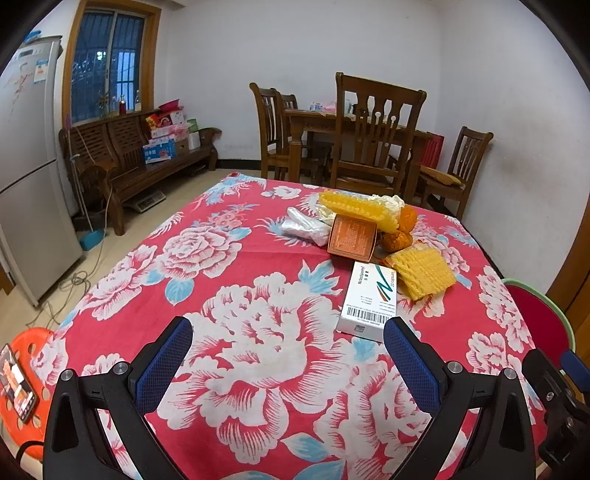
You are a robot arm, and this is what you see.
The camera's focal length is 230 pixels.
the point at (338,262) depth from viewpoint (centimetres): 27.4
the point at (119,134) to the point at (215,341) dist (centimetres): 247.9
3D dist the point at (167,80) to the point at (276,195) (centimetres): 302.7
the point at (332,388) z distance from camera (centimetres): 14.6
the point at (251,334) camera range (centimetres): 18.3
distance camera to the point at (276,195) (centimetres): 44.3
